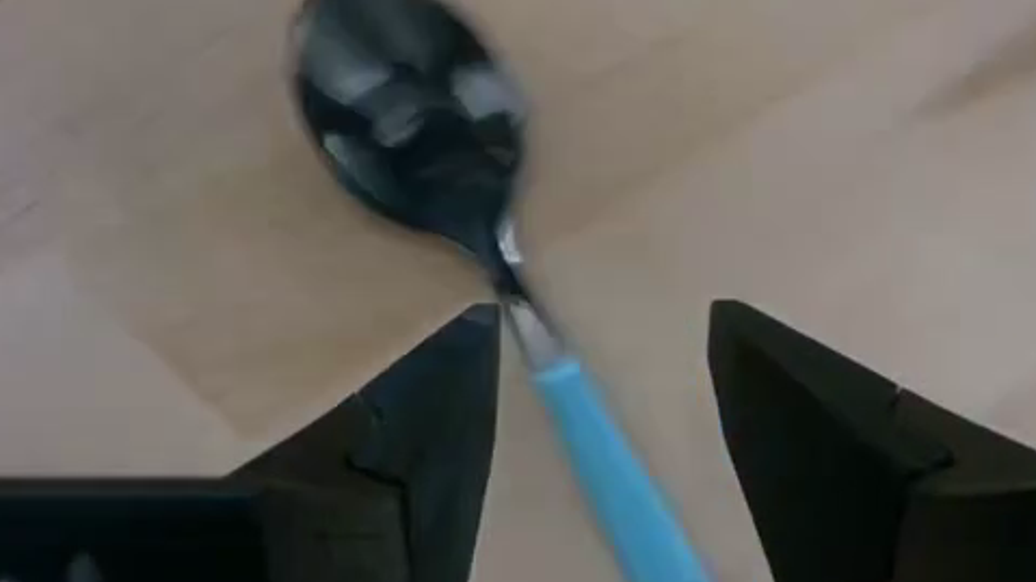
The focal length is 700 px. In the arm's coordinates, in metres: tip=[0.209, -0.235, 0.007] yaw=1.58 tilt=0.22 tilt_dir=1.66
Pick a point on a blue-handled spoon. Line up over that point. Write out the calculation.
Blue-handled spoon: pixel (502, 284)
Spot straight below the gripper: (573, 272)
Gap right in the image ≈ -0.013 m
Gap up in the image ≈ 0.000 m
Image right, in the arm's axes = (cos(yaw), sin(yaw)) = (cos(1.58), sin(1.58)) = (-0.009, 1.000)
Image up, in the arm's axes = (-sin(yaw), cos(yaw)) = (-1.000, -0.009)
Move = gap right × image right + gap up × image up = -0.013 × (-0.009, 1.000) + 0.000 × (-1.000, -0.009) = (0.000, -0.013) m
Target = tip + move = (0.209, -0.235) + (0.000, -0.013) = (0.209, -0.248) m
Distance to move = √(0.000² + (-0.013)²) = 0.013 m
Lined up before the move (within 0.02 m)? 0.013 < 0.02, so yes
